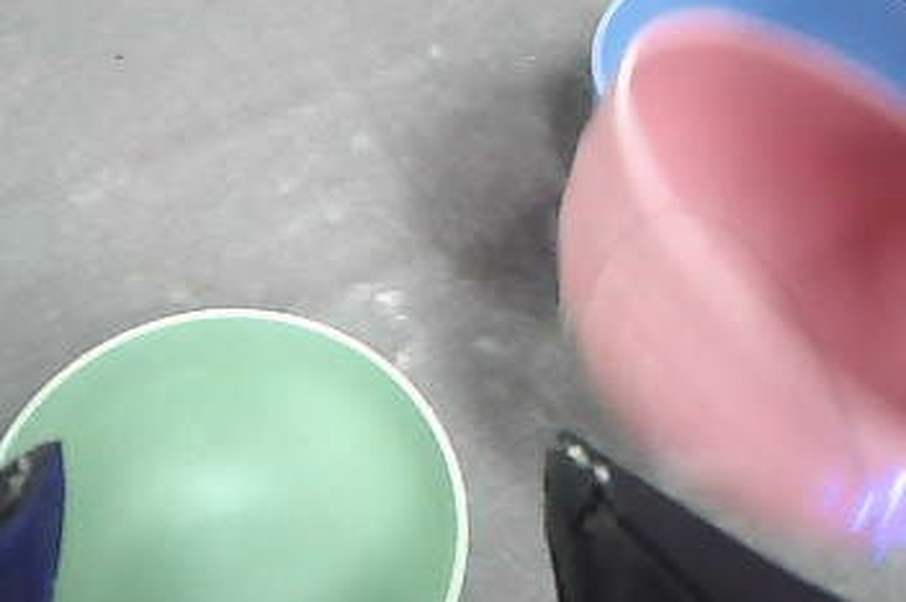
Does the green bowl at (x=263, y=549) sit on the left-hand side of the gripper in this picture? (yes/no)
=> yes
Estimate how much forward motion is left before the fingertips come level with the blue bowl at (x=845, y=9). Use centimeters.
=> 38.1 centimeters
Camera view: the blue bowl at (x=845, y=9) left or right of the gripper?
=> right
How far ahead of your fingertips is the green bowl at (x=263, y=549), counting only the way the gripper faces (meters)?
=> 0.233 meters
